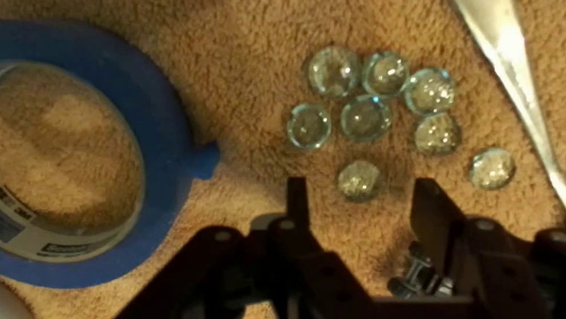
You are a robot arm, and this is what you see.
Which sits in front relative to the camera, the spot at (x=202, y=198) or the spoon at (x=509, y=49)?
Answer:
It's the spoon at (x=509, y=49).
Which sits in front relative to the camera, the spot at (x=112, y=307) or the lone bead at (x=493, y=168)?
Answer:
It's the lone bead at (x=493, y=168).
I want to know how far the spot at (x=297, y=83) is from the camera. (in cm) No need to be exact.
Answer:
It's 17 cm away.
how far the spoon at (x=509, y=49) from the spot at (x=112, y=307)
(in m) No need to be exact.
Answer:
Close to 0.21 m.
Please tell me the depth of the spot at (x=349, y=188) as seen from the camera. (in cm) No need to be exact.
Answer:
About 18 cm from the camera.
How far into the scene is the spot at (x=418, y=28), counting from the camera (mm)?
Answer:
It's 160 mm away.
